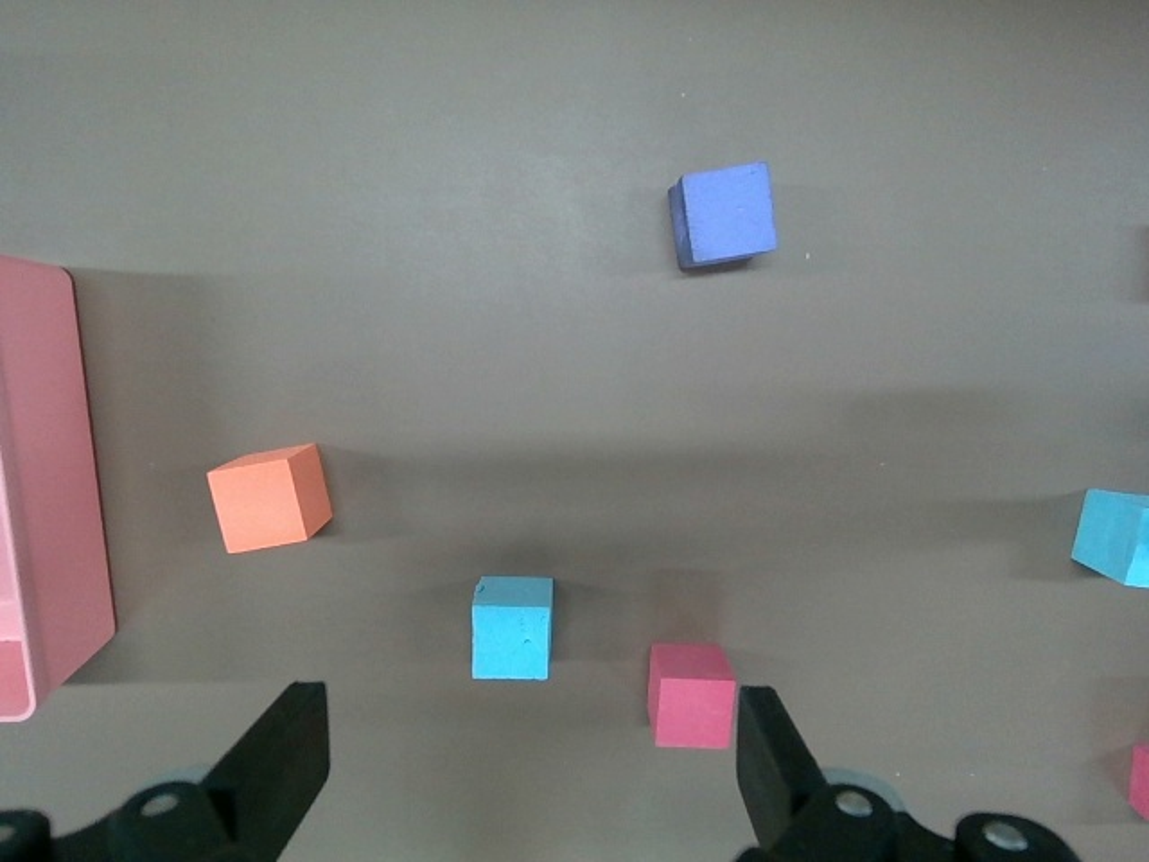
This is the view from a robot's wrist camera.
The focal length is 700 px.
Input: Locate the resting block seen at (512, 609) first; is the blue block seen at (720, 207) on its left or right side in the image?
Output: Right.
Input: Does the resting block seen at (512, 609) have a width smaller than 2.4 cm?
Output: No.
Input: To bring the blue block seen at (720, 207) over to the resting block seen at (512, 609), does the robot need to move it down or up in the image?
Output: Down.
